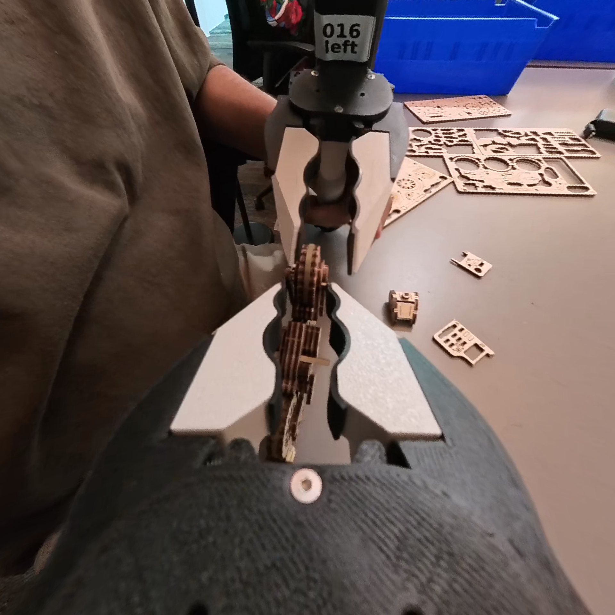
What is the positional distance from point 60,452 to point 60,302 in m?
0.100

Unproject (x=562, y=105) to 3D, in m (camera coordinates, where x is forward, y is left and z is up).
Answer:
(0.477, -0.471, 0.373)

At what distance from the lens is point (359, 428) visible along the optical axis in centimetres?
6.9

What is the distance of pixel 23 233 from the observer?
0.398 feet

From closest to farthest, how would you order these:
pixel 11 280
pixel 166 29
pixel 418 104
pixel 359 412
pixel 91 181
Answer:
pixel 359 412 < pixel 11 280 < pixel 91 181 < pixel 166 29 < pixel 418 104

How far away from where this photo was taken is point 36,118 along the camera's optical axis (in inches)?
5.13

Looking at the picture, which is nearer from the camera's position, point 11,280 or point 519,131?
point 11,280

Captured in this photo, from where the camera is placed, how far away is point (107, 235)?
0.160 m

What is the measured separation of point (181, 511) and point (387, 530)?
1.44 inches

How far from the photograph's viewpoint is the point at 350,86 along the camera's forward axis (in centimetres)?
18.3

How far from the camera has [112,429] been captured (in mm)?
179

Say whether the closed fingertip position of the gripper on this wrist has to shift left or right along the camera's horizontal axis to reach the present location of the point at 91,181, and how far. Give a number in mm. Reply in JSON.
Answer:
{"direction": "left", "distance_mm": 131}

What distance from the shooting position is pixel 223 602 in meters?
0.037

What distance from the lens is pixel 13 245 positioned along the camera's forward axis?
4.62 inches

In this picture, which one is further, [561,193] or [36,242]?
[561,193]

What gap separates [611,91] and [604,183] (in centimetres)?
39.1

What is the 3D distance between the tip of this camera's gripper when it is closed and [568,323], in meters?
0.234

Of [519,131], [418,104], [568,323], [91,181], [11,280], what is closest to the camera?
[11,280]

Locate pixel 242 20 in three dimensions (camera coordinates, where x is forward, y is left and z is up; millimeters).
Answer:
(920, 230, 1023)

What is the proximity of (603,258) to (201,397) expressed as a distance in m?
0.388

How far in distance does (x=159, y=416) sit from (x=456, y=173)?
42.3 cm

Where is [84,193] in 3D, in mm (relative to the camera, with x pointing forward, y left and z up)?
(149, 129, 66)

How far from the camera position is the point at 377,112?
0.569 feet

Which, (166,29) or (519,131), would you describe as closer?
(166,29)

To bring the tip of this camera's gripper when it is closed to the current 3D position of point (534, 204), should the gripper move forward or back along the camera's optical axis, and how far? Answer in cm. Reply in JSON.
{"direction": "forward", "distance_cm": 16.1}

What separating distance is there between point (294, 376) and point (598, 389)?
0.745 ft

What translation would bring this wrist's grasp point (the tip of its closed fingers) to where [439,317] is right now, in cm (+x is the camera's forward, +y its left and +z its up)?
(7.3, -11.6, -2.3)
